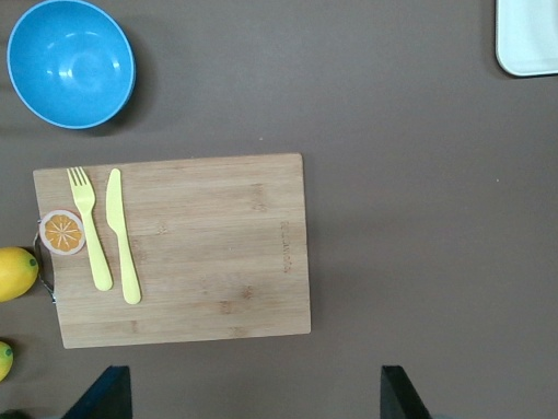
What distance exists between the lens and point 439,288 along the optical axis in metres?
0.57

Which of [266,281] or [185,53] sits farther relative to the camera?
[266,281]

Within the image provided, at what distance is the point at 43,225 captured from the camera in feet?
1.73

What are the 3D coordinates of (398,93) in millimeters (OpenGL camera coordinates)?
(148, 143, -522)

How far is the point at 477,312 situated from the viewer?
0.57 metres

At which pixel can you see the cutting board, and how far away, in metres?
(182, 248), 0.539 metres

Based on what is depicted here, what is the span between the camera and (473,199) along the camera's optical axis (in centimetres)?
54.6

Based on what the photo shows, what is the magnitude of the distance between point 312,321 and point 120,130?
0.35 metres

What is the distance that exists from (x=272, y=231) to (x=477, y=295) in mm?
294

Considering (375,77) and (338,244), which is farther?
(338,244)

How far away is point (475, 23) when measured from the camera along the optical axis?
1.669 ft

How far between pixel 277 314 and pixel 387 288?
0.15 meters

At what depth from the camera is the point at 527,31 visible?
1.667 ft

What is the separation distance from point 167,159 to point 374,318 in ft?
1.13

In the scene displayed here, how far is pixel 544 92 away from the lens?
1.718 feet

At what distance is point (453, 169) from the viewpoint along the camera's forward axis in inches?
21.21

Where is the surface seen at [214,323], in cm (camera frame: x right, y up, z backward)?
(-8.4, -15.0, -55.9)
